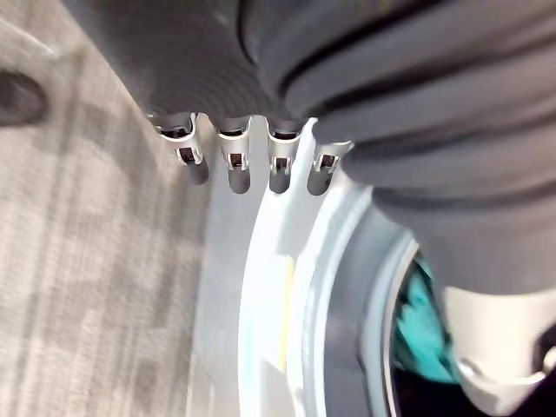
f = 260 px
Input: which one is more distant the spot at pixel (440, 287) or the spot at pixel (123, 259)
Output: spot at pixel (123, 259)
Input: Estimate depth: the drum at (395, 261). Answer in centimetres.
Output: 15.5
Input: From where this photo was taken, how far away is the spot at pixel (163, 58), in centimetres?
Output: 6.9
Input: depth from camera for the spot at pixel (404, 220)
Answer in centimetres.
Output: 8.8
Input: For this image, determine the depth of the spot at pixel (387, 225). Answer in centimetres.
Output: 15.1
